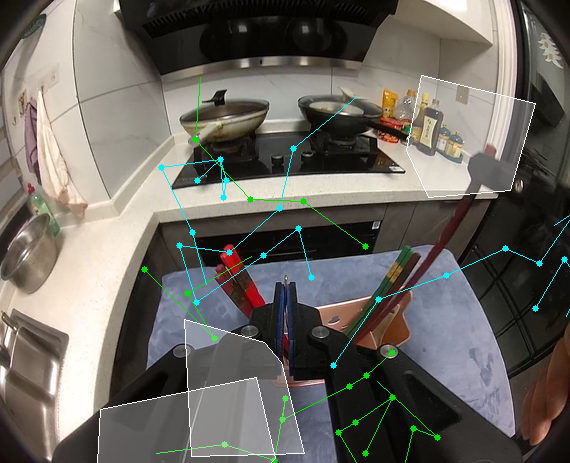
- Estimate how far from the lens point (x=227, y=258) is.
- 17.4 cm
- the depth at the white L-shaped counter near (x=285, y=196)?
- 54.2 cm
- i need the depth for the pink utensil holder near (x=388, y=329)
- 26.5 cm
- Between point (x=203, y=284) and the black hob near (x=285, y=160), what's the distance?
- 46.5 cm
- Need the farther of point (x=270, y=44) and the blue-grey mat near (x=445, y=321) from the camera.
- point (x=270, y=44)
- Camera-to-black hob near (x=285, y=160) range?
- 68.9 cm
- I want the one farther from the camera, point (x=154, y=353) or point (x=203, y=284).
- point (x=203, y=284)
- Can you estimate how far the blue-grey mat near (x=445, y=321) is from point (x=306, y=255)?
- 47.7 cm
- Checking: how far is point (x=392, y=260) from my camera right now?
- 44.4 cm
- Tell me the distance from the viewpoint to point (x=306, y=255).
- 71.7 cm
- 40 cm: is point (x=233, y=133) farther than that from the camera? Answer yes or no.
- yes
